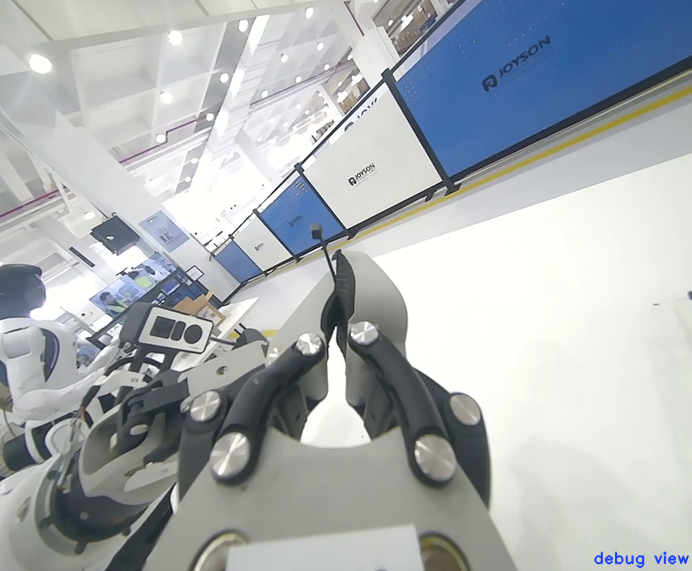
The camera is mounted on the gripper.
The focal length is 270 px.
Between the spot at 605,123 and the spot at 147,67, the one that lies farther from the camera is the spot at 147,67.
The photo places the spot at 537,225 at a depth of 0.35 m.
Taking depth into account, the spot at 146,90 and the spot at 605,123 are 4.88 m apart.
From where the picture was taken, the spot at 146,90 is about 3.37 m away.
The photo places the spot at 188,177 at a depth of 5.08 m.
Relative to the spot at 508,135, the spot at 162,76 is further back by 1.54 m.
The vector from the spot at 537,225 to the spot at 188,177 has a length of 6.13 m.
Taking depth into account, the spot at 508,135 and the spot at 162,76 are 4.30 m apart.
